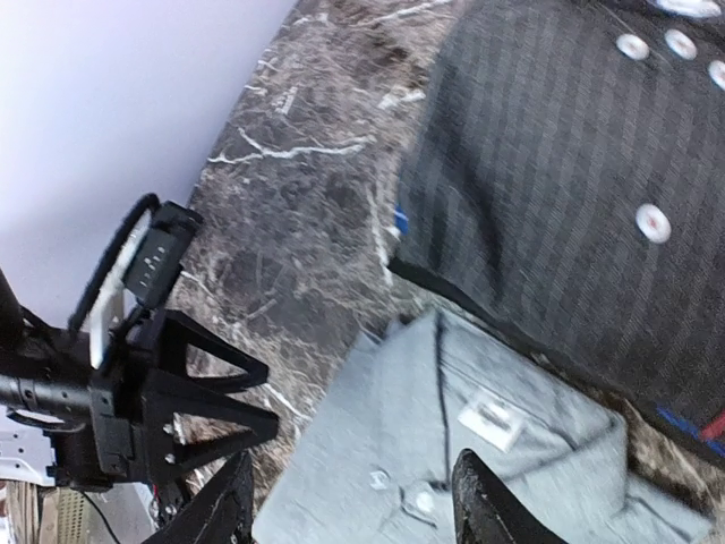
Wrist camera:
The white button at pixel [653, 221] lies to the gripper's right.
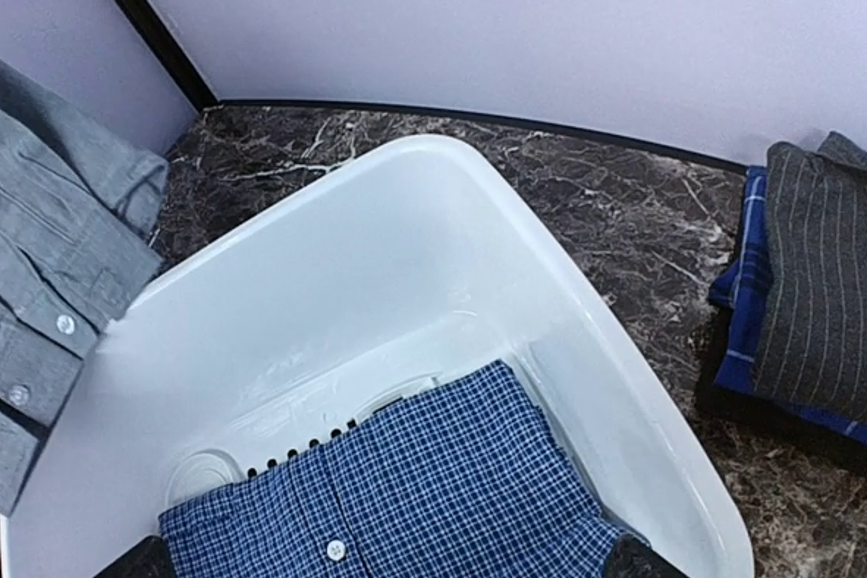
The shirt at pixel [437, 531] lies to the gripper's right.
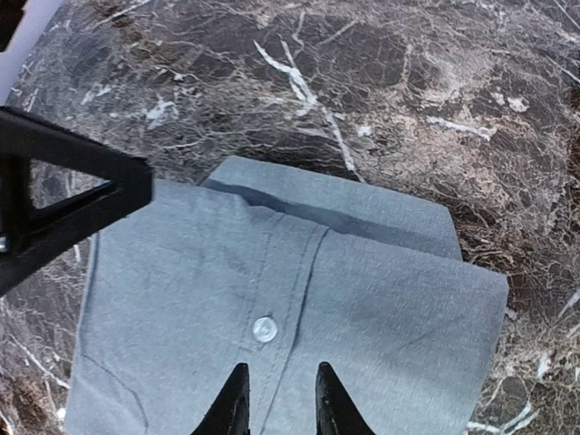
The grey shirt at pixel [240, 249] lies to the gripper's left.
